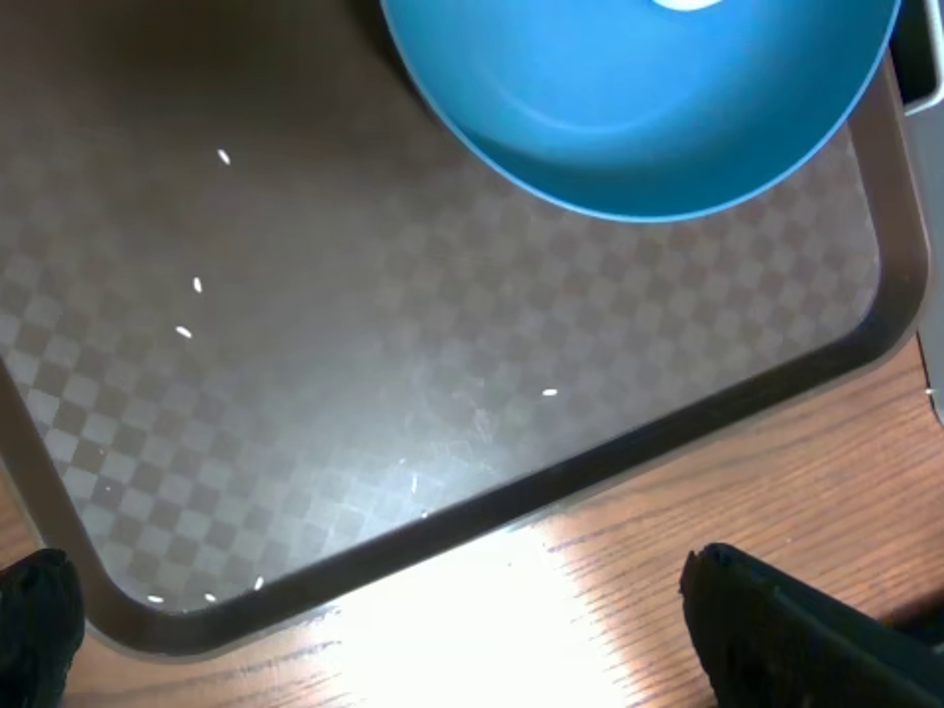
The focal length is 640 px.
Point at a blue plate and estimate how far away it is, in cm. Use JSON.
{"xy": [646, 109], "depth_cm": 27.6}
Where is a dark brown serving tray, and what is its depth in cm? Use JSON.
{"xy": [309, 354], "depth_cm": 27.2}
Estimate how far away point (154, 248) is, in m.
0.259
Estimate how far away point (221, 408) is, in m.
0.270
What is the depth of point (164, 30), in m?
0.250
